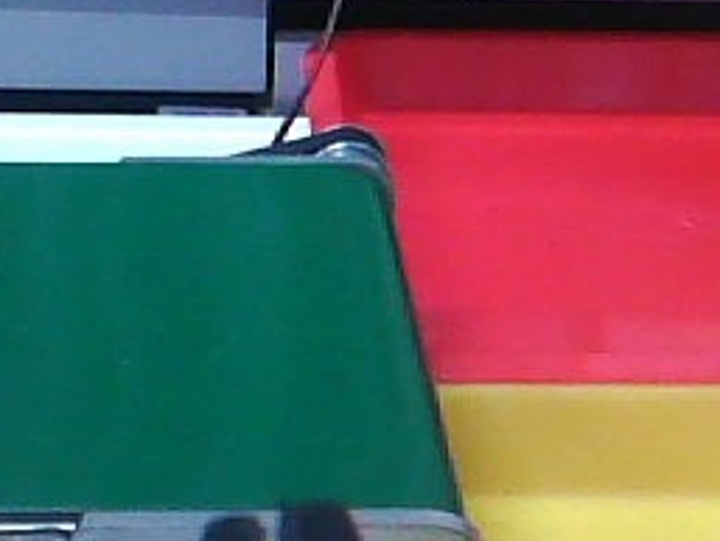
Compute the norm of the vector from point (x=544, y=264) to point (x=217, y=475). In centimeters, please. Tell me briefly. Straight-line distance, point (x=544, y=264) to point (x=217, y=475): 23.6 cm.
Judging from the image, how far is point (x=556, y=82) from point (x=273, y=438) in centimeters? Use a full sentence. The actual distance between point (x=556, y=82) and point (x=273, y=438) is close to 33.5 cm.
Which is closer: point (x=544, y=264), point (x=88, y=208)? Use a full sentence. Of point (x=544, y=264) and point (x=88, y=208), the camera is closer to point (x=88, y=208).
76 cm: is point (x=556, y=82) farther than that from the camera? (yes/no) no
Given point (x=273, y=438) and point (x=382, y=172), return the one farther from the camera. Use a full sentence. From the camera's viewpoint, the farther of point (x=273, y=438) and point (x=382, y=172) is point (x=382, y=172).
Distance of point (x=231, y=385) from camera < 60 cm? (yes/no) yes
